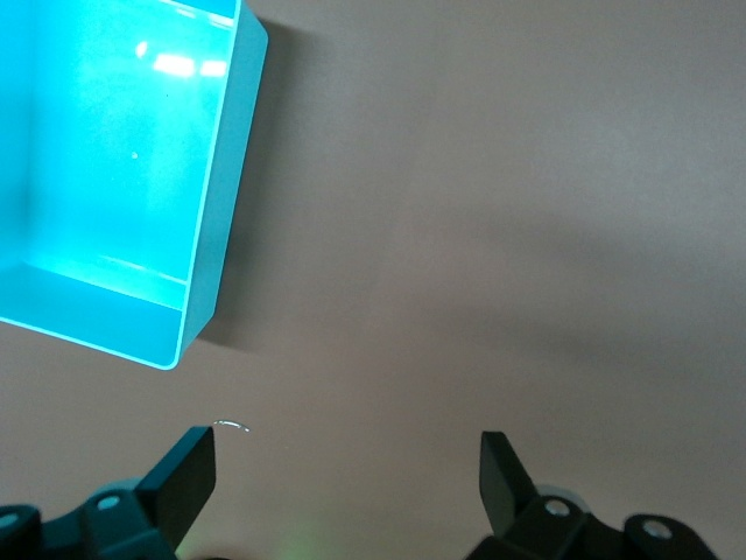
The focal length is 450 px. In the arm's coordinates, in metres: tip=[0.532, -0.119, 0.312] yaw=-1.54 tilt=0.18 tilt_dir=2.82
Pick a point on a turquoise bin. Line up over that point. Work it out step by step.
Turquoise bin: at (217, 198)
Going straight down, the gripper lands at: (385, 267)
Error right in the image ≈ -0.148 m
Error up in the image ≈ 0.076 m
Image right, in the arm's axes = (cos(yaw), sin(yaw)) = (cos(-1.54), sin(-1.54)) = (0.031, -1.000)
Image up, in the arm's axes = (-sin(yaw), cos(yaw)) = (1.000, 0.031)
Move = error right × image right + error up × image up = -0.148 × (0.031, -1.000) + 0.076 × (1.000, 0.031) = (0.071, 0.150) m
Goal = tip + move = (0.532, -0.119) + (0.071, 0.150) = (0.603, 0.031) m
Distance to move = √(0.071² + 0.150²) = 0.166 m
Lined up before the move (within 0.02 m)? 0.166 ≥ 0.02, so no
